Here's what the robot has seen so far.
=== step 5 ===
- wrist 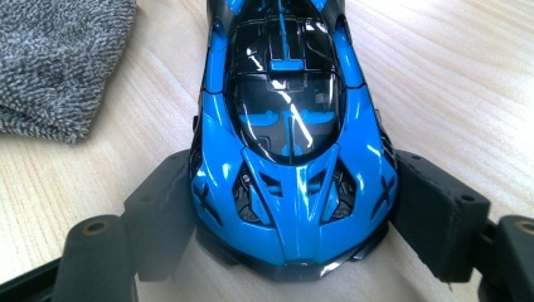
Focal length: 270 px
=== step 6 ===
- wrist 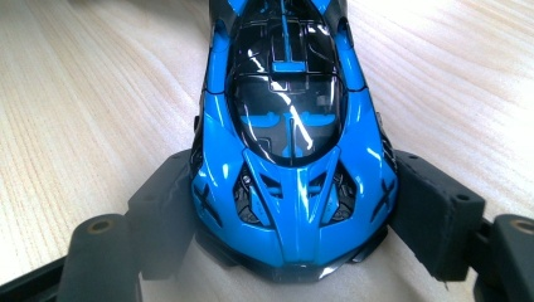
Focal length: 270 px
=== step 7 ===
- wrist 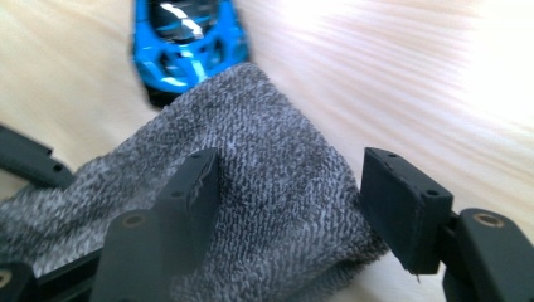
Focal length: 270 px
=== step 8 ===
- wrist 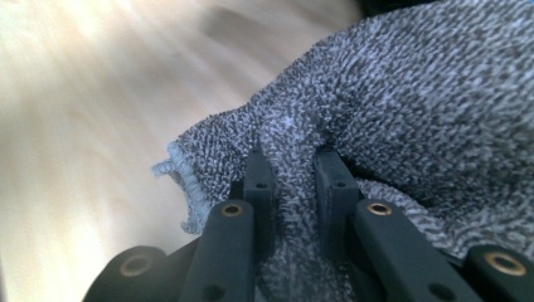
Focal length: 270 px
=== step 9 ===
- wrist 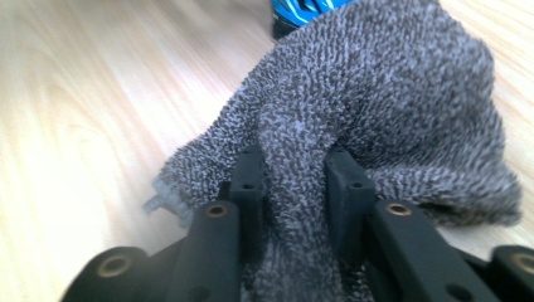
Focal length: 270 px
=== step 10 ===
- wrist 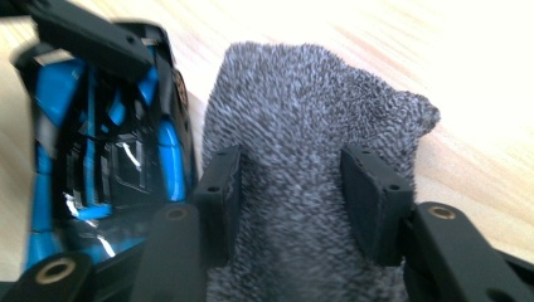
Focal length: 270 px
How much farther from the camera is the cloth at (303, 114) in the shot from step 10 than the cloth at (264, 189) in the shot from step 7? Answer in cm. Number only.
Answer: 2.1
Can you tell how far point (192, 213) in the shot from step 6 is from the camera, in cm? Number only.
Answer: 8.2
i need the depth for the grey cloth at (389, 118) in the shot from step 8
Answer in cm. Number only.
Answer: 8.3
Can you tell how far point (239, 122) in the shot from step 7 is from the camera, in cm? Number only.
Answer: 10.4
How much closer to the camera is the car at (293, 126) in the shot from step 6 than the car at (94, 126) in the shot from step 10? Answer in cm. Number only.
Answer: 2.9
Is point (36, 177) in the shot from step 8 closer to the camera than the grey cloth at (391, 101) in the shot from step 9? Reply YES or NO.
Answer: NO
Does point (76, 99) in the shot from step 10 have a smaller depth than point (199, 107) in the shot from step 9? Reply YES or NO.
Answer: YES
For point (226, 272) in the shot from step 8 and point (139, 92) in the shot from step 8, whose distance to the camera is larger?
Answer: point (139, 92) in the shot from step 8
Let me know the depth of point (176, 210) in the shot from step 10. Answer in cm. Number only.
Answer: 6.9
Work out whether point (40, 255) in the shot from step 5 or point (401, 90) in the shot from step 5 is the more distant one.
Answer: point (401, 90) in the shot from step 5
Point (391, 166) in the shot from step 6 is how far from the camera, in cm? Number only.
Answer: 7.8
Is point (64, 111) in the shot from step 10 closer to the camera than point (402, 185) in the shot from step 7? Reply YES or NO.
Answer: NO
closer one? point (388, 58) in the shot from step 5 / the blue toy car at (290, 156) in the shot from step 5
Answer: blue toy car at (290, 156) in the shot from step 5
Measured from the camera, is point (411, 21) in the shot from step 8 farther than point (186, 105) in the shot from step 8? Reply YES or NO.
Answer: NO
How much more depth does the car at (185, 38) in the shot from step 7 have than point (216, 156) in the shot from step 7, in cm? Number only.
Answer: 6.1
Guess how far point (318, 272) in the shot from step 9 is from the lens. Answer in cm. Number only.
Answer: 7.4
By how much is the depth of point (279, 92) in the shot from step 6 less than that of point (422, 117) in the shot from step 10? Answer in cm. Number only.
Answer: 2.7
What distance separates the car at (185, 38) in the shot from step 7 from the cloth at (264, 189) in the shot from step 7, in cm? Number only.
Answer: 10.8
